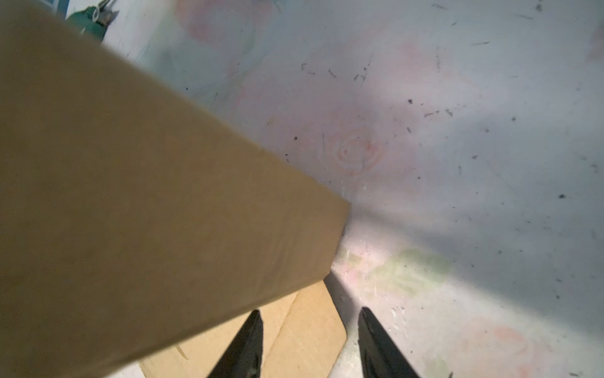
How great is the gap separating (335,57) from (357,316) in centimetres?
19.9

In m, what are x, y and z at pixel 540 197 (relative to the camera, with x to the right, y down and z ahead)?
(0.137, -0.001, 0.125)

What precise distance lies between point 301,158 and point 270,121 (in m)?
0.051

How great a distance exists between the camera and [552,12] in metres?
0.130

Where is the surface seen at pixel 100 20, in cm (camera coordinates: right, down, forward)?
(-34.1, -27.3, 35.2)

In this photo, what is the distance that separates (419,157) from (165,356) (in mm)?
314

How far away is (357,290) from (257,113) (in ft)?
0.585

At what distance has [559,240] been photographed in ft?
0.394

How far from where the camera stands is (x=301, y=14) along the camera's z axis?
0.204 m

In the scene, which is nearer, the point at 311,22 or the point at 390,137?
the point at 390,137

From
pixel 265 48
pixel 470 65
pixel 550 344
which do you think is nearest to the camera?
pixel 550 344

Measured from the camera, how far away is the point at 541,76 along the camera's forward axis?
129mm

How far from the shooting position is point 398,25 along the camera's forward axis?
16.6 centimetres

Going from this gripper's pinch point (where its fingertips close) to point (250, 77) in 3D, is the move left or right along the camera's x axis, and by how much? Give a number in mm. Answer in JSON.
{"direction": "left", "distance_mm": 58}

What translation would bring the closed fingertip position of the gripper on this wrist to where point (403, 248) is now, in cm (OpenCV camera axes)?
(6.9, -1.7, 5.7)

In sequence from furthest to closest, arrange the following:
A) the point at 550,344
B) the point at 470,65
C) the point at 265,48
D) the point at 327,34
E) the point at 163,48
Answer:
1. the point at 163,48
2. the point at 265,48
3. the point at 327,34
4. the point at 470,65
5. the point at 550,344

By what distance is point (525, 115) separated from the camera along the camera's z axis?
0.430 ft

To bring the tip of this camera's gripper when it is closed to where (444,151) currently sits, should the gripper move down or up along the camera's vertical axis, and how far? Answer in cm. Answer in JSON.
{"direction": "up", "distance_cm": 8.1}

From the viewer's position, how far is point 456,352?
0.441ft

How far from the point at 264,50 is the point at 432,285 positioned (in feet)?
0.807

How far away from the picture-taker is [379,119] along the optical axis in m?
0.166

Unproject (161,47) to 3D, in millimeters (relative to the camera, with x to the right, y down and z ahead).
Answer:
(-200, -193, 292)

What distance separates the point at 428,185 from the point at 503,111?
6.0 centimetres

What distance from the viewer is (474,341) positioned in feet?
0.431

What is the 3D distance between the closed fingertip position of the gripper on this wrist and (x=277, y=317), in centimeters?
10.0

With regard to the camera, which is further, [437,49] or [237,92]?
[237,92]
